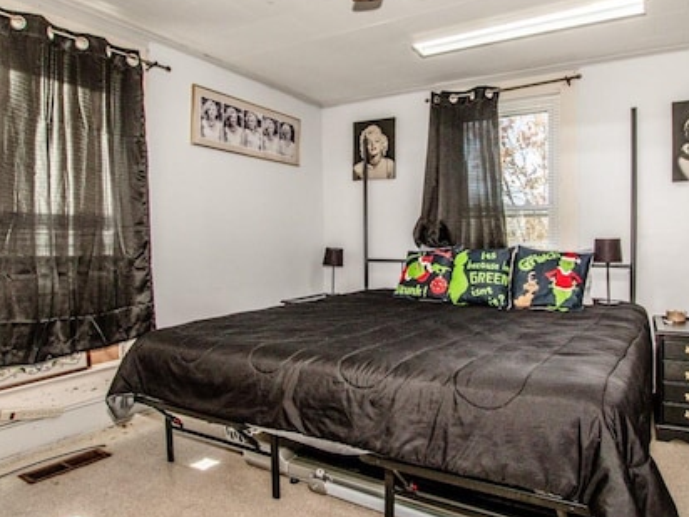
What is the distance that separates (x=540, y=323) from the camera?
255 centimetres

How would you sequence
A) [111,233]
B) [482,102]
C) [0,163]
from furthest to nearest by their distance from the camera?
[482,102] → [111,233] → [0,163]

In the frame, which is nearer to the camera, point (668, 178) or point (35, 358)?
point (35, 358)

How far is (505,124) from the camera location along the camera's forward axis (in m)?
3.99

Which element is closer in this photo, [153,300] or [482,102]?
[153,300]

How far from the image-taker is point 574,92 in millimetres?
3681

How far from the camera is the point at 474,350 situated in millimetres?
1944

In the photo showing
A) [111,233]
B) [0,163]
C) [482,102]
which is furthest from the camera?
[482,102]

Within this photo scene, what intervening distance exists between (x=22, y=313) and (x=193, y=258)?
122 cm

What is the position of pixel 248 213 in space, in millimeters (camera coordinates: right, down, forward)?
(-812, -393, 4223)

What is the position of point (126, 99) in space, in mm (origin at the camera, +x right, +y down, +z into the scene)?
(-1380, -1019, 3188)

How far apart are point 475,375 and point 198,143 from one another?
294 cm

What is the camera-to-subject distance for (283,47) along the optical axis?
358 cm

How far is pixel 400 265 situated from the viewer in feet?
15.4

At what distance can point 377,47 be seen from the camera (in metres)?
3.51

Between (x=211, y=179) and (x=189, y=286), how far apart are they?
0.86m

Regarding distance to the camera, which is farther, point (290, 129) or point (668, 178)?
point (290, 129)

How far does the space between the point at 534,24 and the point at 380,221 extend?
7.45 ft

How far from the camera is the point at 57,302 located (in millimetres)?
2827

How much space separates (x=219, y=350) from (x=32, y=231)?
1356 mm

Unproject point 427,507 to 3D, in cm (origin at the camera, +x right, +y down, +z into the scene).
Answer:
(31, 93, 178)

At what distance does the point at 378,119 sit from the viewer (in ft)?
15.5

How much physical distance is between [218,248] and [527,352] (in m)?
2.73
